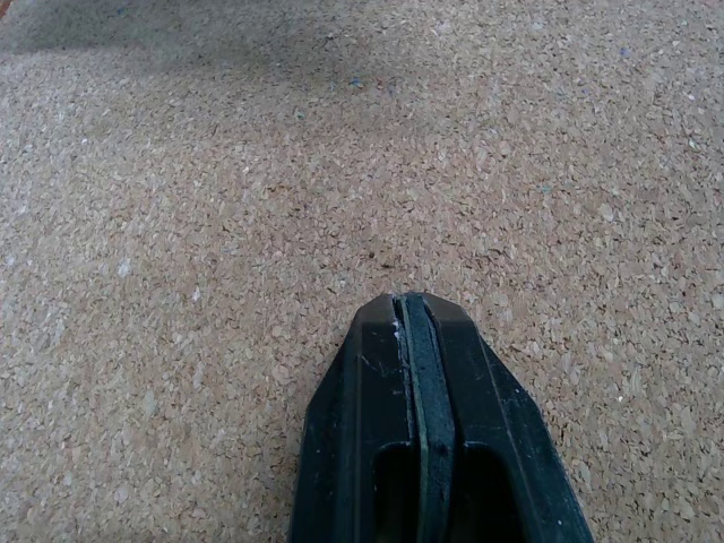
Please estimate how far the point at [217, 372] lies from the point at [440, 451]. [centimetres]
6.4 cm
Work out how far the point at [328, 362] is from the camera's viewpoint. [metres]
It's roughly 0.103 m from the lens.
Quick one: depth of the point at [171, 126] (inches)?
About 5.5 in.
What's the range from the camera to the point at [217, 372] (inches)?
Somewhere near 4.1 in.
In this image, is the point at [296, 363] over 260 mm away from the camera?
no
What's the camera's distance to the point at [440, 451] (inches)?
The point at [440, 451] sits about 2.3 in away.
